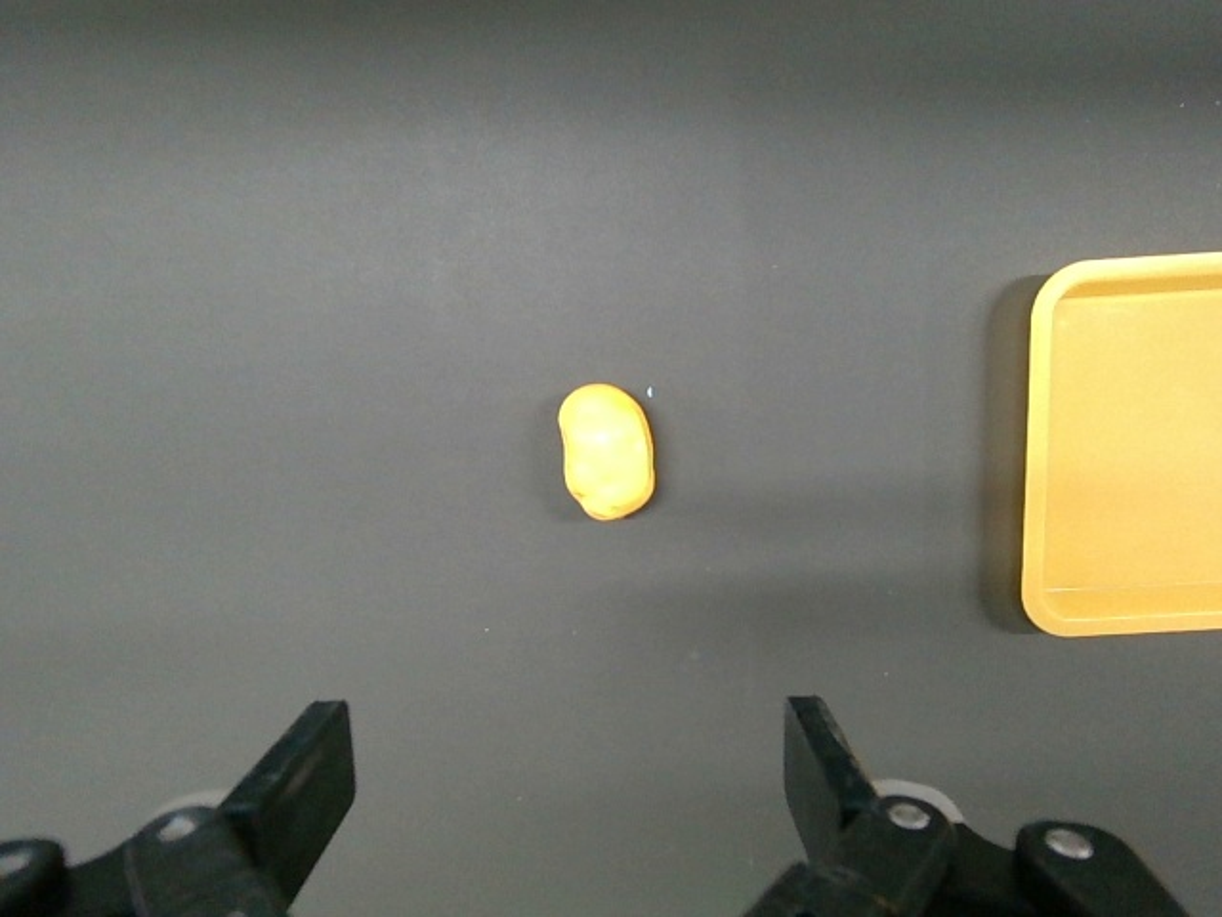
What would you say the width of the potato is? Around 6.1 cm across.
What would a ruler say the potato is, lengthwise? About 9.6 cm.
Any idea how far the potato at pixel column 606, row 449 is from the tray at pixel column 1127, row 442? Close to 37.8 cm.
